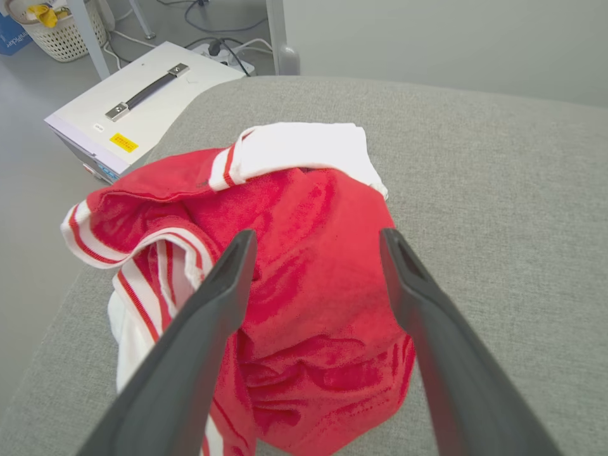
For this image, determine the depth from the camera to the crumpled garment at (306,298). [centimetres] About 12.6 cm.
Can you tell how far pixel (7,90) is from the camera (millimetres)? About 852 mm.
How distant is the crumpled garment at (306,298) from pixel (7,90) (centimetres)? About 121.4 cm.
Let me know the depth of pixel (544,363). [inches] About 6.4 in.
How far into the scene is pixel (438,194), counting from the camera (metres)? About 0.217 m.
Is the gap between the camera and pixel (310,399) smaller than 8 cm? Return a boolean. False
